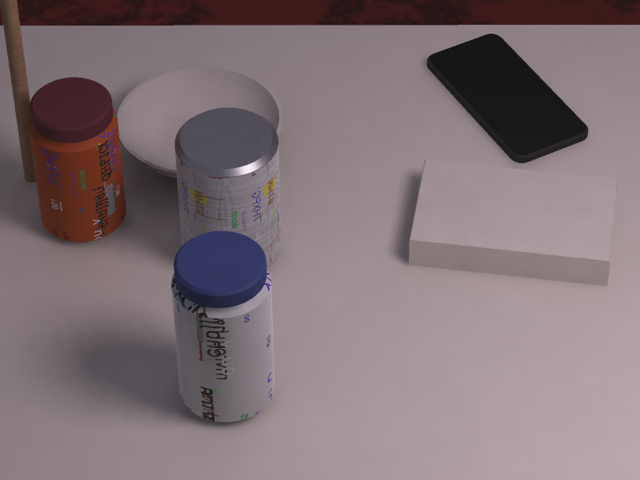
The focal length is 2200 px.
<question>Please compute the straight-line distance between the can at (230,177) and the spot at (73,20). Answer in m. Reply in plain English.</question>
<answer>approx 1.46 metres</answer>
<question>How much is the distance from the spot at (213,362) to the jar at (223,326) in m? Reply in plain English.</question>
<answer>It's about 0.04 metres.</answer>
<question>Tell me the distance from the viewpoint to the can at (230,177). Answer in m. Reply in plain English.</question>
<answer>The depth is 1.54 metres.</answer>
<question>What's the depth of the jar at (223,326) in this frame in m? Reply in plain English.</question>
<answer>I'd say 1.44 metres.</answer>
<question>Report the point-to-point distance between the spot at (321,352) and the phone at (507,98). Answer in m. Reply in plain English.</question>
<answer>They're about 0.30 metres apart.</answer>
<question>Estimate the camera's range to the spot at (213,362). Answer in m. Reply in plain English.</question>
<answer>Somewhere near 1.47 metres.</answer>
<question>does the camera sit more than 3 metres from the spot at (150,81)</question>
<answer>No</answer>
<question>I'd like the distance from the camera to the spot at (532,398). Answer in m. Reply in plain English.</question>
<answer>Approximately 1.53 metres.</answer>
